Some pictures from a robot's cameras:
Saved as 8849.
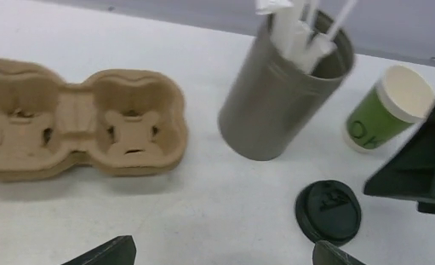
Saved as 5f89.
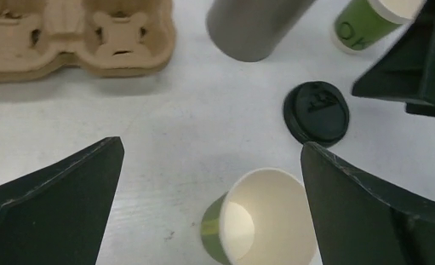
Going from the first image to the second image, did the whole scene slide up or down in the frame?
up
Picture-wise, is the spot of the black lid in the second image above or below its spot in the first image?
above
